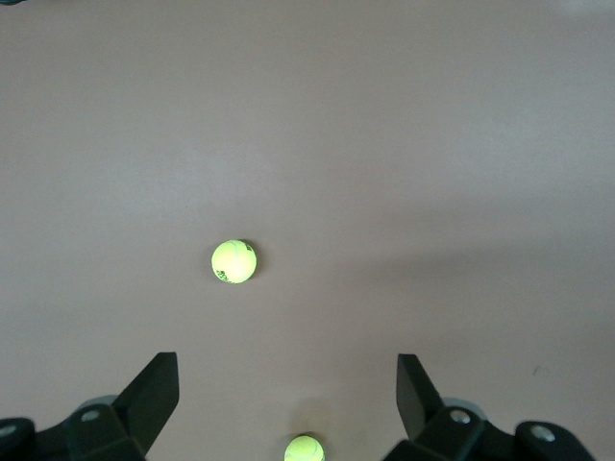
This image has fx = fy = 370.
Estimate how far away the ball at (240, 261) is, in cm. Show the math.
Real size ~ 6.8 cm
Opposite edges: (211, 261), (256, 261)
Apparent size = 256 - 211 = 45 px
Distance = focal length * real size / apparent size = 370 * 6.8 / 45 = 55.9 cm
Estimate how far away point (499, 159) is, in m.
0.596
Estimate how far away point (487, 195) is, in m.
0.603
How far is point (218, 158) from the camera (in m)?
0.600
